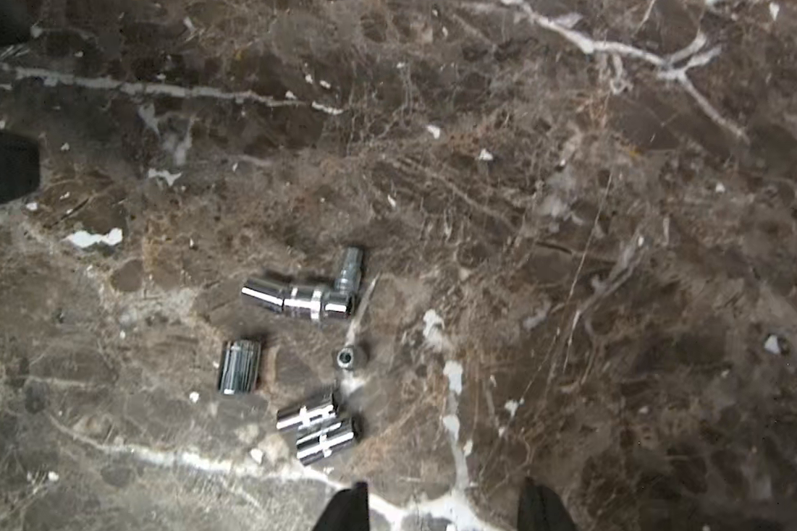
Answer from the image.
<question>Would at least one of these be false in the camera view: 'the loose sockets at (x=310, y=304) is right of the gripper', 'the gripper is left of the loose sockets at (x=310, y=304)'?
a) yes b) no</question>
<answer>a) yes</answer>
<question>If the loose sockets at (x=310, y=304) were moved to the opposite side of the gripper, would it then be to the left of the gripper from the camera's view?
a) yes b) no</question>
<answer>b) no</answer>
